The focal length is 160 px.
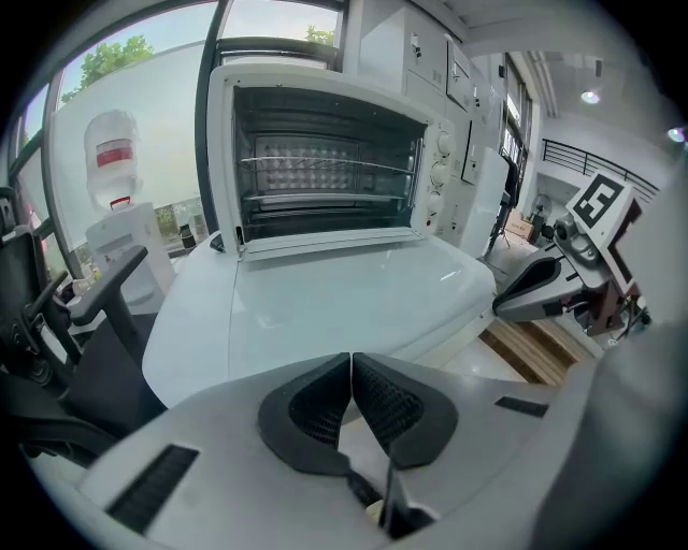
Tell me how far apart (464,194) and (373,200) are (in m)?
1.090

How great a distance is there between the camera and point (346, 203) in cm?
29.5

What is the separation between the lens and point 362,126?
0.266 m

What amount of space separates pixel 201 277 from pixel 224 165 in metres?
0.166

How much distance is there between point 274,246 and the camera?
227 mm

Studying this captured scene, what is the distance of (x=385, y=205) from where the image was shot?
1.085 feet

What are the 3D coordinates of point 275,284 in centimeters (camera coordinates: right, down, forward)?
(-9.6, 1.4, 20.9)

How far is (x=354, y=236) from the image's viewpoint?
282 millimetres

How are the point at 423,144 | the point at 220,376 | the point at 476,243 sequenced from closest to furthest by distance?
the point at 220,376 < the point at 423,144 < the point at 476,243

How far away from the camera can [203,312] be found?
0.151 meters

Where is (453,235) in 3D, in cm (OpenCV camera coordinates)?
(81.3, -29.3, 109.9)

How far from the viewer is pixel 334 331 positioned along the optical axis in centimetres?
15.5

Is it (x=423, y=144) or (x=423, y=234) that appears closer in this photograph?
(x=423, y=144)

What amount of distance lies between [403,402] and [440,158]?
1.244 feet

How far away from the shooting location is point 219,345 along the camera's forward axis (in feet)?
0.401

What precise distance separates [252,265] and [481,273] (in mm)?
423

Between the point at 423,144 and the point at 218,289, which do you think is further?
the point at 423,144

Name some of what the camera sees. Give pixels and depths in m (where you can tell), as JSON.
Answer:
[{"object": "wire rack", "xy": [323, 162]}, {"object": "door", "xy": [331, 246], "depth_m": 0.273}, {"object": "water dispenser", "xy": [112, 162]}]
